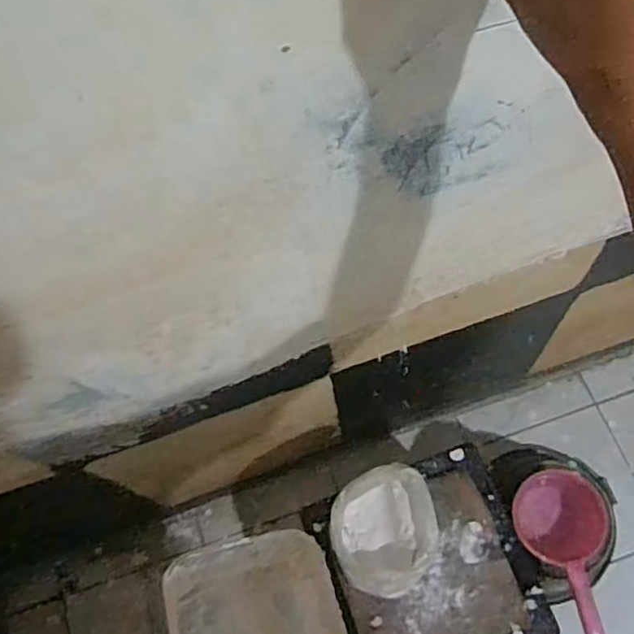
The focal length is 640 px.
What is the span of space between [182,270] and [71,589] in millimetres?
988

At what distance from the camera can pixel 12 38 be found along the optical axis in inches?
12.57

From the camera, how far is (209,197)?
1.527 feet

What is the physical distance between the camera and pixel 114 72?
0.353m

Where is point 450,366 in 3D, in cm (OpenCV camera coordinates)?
(28.4, 10.4, 133.9)

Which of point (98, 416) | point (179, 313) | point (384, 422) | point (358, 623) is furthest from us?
point (384, 422)

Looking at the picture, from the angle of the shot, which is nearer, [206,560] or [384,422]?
[206,560]

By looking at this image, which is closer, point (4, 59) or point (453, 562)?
point (4, 59)

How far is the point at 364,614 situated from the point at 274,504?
1.352ft

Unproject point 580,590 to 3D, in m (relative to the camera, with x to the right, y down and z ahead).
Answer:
(0.388, 0.402, 0.925)

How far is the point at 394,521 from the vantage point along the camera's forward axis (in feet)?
2.985

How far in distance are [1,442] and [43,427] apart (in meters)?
0.053

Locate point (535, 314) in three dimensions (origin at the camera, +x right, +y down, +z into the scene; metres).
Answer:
(0.461, -0.006, 1.324)

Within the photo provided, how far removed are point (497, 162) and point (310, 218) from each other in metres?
0.175

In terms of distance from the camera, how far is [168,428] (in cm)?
86.1

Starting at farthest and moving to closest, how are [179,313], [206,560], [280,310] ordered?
[280,310] > [179,313] > [206,560]

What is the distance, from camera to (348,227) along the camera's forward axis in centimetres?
57.4

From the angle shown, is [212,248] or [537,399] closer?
[212,248]

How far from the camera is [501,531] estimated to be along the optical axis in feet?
3.039

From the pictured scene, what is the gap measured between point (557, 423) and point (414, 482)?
588 millimetres

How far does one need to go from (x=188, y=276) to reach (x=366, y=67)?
0.798ft

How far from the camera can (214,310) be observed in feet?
2.054

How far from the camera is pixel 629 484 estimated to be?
1.282 meters
